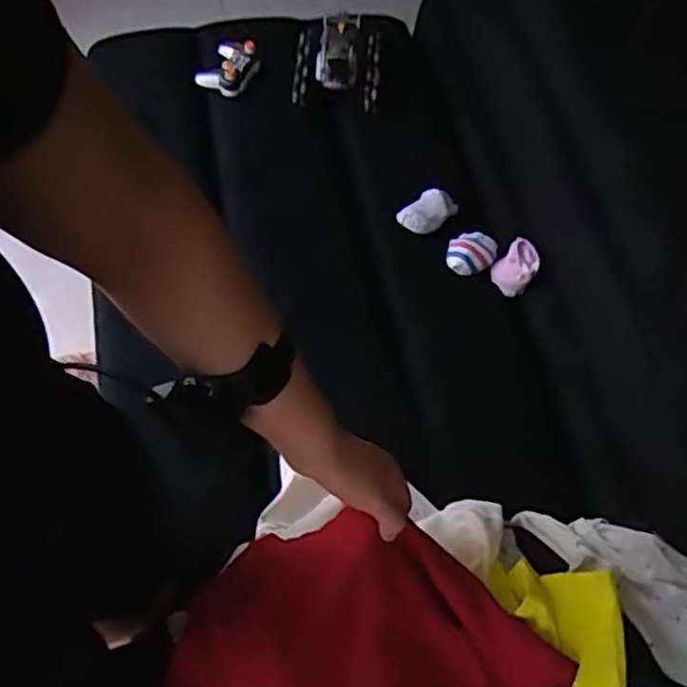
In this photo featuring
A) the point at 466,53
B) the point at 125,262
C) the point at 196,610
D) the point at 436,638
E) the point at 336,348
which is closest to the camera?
the point at 125,262

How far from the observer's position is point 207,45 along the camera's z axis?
1393 millimetres

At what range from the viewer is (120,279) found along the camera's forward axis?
0.433 meters

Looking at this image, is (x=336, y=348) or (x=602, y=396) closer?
(x=602, y=396)

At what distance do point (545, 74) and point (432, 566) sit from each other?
0.872 metres

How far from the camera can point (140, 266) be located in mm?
426

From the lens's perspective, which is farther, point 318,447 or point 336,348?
point 336,348

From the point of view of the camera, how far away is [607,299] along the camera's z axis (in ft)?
3.254

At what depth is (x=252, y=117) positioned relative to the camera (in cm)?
129.1

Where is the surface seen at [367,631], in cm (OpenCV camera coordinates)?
(2.1, 25.5, 61.1)

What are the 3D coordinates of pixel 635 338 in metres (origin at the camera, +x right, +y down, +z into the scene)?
(0.390, -0.006, 0.929)

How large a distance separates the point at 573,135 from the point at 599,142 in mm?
51

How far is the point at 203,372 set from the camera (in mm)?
485

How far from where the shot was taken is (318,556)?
0.654m

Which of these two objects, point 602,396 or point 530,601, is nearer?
point 530,601

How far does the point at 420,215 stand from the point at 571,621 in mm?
735

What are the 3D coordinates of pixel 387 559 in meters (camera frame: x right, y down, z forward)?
(0.040, 0.194, 0.621)

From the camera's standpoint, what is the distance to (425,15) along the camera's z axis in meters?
1.358

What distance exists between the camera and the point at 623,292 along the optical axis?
0.967 metres

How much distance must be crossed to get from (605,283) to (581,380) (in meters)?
0.141

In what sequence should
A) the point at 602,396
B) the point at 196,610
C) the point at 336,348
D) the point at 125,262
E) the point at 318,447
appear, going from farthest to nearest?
the point at 336,348
the point at 602,396
the point at 196,610
the point at 318,447
the point at 125,262

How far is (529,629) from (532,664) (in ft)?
0.094

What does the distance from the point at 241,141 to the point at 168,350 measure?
0.879 m
